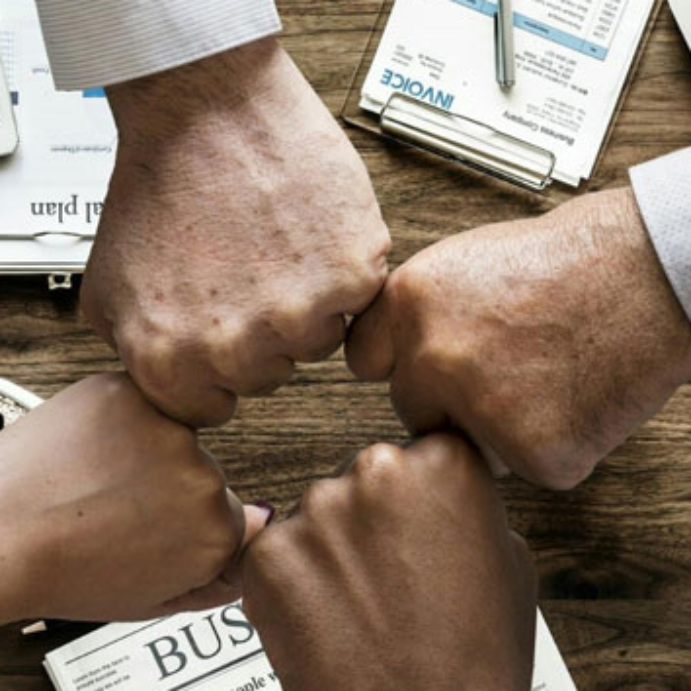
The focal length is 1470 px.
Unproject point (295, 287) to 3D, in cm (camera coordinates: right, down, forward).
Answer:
(-3, -4, 92)

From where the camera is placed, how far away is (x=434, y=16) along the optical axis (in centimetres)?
111

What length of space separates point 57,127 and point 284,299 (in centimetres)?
30

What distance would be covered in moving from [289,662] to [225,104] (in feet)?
1.16

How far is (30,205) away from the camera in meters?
1.11

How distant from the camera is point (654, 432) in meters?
1.09

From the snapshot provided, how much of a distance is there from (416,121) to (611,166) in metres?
0.15

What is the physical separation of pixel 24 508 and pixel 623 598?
45 cm

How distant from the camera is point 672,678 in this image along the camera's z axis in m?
1.08

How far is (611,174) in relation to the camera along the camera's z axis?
110cm

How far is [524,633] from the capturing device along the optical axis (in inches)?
35.4

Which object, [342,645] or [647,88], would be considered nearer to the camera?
[342,645]

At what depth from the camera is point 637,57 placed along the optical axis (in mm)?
1101

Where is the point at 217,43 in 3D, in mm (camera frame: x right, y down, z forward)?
(-80, -189, 922)

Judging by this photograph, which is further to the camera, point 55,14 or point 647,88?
point 647,88

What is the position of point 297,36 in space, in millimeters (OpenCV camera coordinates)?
(-36, -233, 1113)

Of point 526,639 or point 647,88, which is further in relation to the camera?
point 647,88

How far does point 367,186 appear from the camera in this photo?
96cm

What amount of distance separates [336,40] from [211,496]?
374 mm

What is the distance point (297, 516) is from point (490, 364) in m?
0.16

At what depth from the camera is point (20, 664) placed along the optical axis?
108cm
